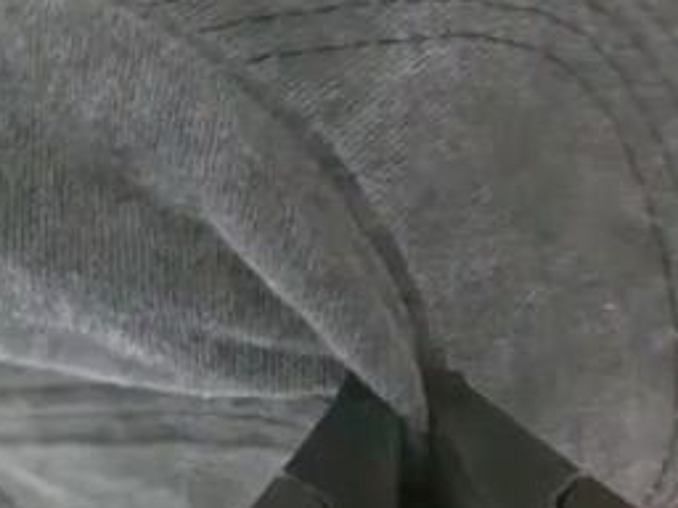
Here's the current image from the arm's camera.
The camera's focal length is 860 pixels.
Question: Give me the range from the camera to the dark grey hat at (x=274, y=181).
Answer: 100 mm

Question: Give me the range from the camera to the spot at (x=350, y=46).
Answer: 108 mm

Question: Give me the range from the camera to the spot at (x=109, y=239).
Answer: 104 mm

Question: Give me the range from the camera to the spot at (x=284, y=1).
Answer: 107 mm

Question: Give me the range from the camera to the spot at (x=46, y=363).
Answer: 112 mm

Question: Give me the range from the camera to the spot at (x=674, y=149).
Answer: 121 mm

